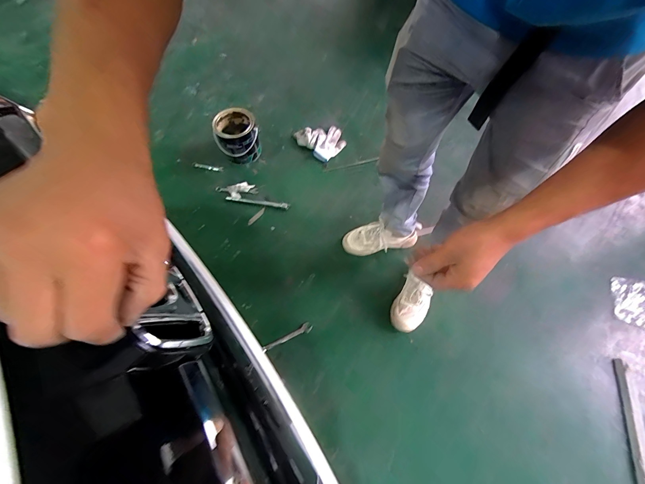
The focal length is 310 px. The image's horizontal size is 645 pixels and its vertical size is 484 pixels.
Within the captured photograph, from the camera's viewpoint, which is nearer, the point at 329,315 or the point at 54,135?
the point at 54,135

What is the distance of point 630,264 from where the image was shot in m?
1.09

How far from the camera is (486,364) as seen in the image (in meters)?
0.99

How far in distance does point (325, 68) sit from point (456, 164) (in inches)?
38.94

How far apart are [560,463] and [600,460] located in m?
0.12

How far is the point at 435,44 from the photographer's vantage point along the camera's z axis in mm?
530

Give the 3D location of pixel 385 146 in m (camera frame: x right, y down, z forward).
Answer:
(0.144, -0.216, 0.698)

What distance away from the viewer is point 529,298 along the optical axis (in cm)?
110.6

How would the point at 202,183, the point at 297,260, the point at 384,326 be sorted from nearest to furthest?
the point at 384,326, the point at 297,260, the point at 202,183

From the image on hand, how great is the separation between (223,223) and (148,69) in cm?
98.7

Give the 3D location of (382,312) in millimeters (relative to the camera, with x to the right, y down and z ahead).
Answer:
(201, 235, 1021)

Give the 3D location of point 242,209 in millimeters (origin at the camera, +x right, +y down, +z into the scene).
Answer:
(-315, -129, 1213)

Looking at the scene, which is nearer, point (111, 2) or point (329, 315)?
point (111, 2)

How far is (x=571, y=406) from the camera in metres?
0.92

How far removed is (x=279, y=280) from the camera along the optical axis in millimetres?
1072

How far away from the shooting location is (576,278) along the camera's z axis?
3.650 feet

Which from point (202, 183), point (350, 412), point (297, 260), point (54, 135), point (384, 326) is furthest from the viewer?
point (202, 183)

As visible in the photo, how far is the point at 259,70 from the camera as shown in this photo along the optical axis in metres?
1.71

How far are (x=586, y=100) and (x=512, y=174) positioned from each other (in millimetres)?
146

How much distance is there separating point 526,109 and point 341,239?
0.73 metres

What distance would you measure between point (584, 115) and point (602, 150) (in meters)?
0.20

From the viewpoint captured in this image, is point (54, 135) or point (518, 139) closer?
point (54, 135)

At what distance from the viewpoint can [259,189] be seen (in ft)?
4.13
